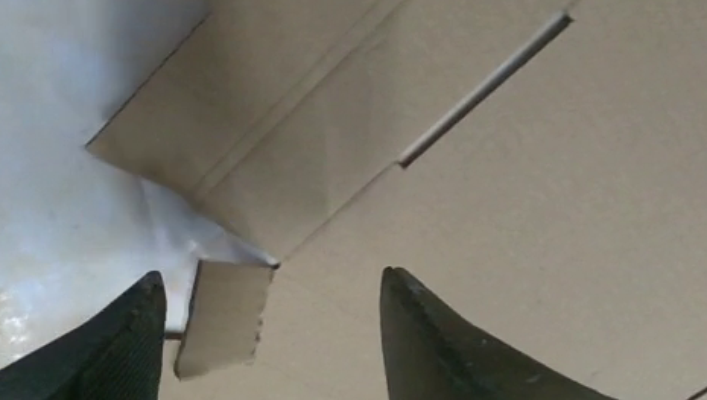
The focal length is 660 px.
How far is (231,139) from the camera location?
0.145 meters

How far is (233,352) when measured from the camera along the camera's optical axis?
0.613 ft

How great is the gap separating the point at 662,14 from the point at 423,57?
59mm

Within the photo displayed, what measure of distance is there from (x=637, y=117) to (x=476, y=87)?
0.165 ft

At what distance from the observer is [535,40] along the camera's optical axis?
0.155 metres

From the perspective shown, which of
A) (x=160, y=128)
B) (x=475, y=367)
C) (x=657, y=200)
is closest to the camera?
(x=475, y=367)

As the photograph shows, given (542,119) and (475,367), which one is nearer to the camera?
(475,367)

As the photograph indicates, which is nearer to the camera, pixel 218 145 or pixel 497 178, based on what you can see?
pixel 218 145

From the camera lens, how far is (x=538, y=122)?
0.170 m

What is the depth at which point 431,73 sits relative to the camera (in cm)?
15.2

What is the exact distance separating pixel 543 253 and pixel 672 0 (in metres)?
0.076

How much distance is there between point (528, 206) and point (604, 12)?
5.5cm

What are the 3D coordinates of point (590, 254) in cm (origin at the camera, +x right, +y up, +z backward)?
(7.1, -1.7, -20.8)

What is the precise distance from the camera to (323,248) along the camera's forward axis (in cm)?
17.3

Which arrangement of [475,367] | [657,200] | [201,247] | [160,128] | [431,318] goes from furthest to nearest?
[657,200]
[201,247]
[160,128]
[431,318]
[475,367]

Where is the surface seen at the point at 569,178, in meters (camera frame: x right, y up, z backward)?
(0.058, 0.006, -0.186)

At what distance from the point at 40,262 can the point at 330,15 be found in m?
0.088

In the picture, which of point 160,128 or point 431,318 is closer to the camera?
point 431,318

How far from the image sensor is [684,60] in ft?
0.566

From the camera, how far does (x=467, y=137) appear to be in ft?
0.544

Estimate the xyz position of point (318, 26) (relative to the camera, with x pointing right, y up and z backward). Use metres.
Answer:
(-0.008, 0.036, -0.136)

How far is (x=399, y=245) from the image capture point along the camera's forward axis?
181 millimetres

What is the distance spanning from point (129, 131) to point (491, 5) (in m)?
0.083
